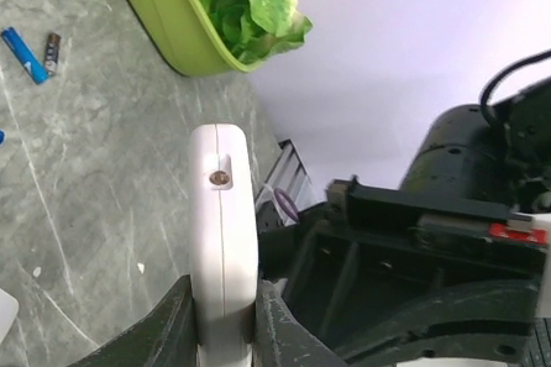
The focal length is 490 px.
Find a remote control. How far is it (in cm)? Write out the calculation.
Position in the image: (222, 204)
Edges: (192, 283), (256, 282)
Apparent span = √((256 - 192)² + (283 - 282)²) = 64 px
Physical span ≈ 1.5 cm
Depth = focal length · physical span / apparent span = 490 · 1.5 / 64 = 11.5 cm
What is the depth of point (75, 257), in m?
0.364
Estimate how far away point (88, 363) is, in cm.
8.3
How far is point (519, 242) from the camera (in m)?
0.189
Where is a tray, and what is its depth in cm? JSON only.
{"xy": [158, 1], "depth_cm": 49.0}
